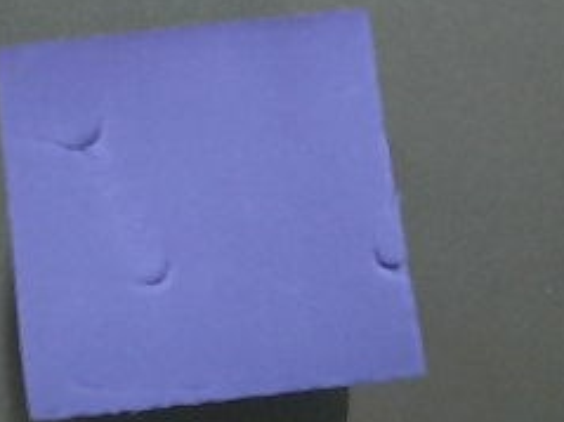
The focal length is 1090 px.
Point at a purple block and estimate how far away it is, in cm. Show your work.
Location: (208, 241)
Endpoints: (13, 234), (395, 192)
Size in pixels = sqrt((395 - 13)^2 + (234 - 192)^2) = 384 px
Real size: about 5.7 cm
Depth = focal length * real size / size in pixels = 1090 * 5.7 / 384 = 16.2 cm
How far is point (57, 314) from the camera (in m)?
0.160
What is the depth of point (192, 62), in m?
0.165
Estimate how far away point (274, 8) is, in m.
0.227
